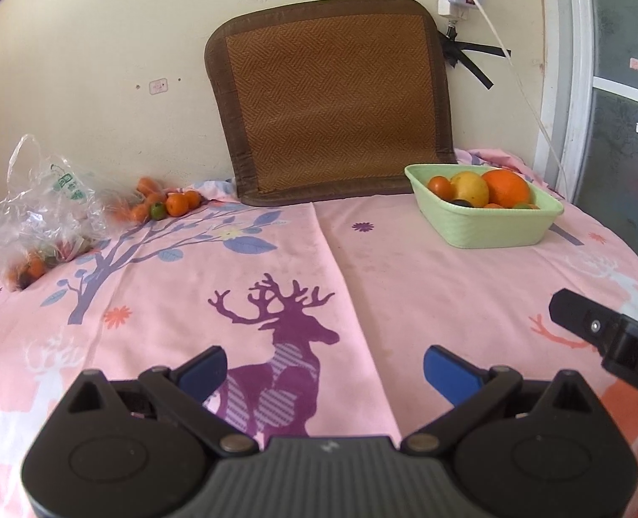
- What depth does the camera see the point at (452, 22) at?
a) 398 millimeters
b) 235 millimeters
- a) 398 millimeters
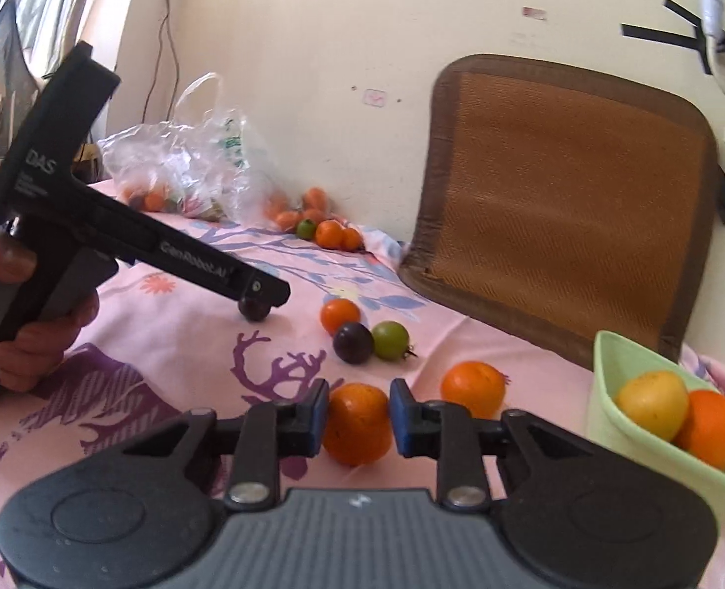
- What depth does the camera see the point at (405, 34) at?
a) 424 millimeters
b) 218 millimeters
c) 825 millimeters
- a) 424 millimeters
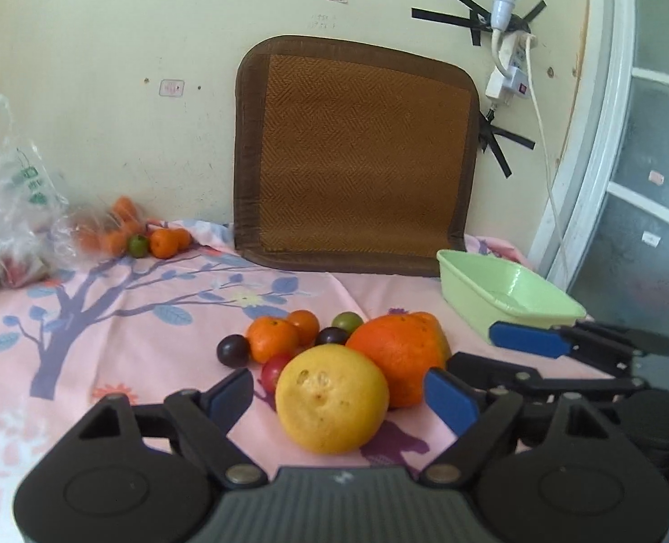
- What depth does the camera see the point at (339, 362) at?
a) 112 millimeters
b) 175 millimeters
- b) 175 millimeters
